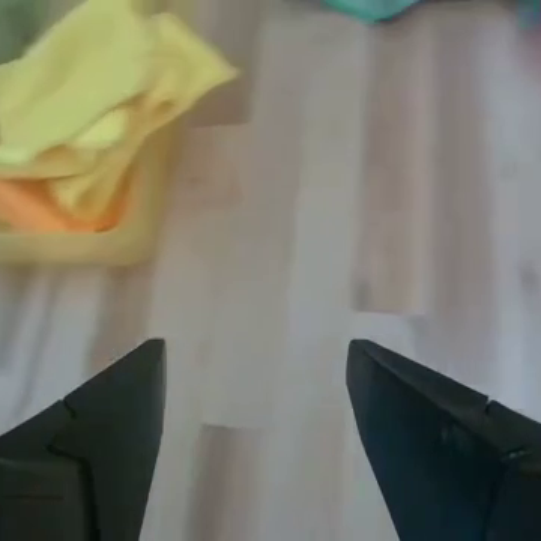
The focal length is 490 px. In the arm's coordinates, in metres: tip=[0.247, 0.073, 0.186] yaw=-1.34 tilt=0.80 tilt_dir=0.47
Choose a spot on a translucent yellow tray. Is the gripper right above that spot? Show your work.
Translucent yellow tray: at (14, 238)
Spot straight below the gripper: (310, 438)
Offset right in the picture ≈ -0.183 m
Offset up in the picture ≈ 0.126 m
Picture right, in the arm's axes = (cos(yaw), sin(yaw)) = (cos(-1.34), sin(-1.34)) = (0.229, -0.973)
Picture up, in the arm's axes = (-sin(yaw), cos(yaw)) = (0.973, 0.229)
Move = offset right × picture right + offset up × picture up = -0.183 × (0.229, -0.973) + 0.126 × (0.973, 0.229) = (0.081, 0.207) m
New position = tip + move = (0.247, 0.073) + (0.081, 0.207) = (0.328, 0.280) m
Length of the move = √(0.081² + 0.207²) = 0.222 m
Lined up (within 0.02 m)? 0.222 ≥ 0.02, so no
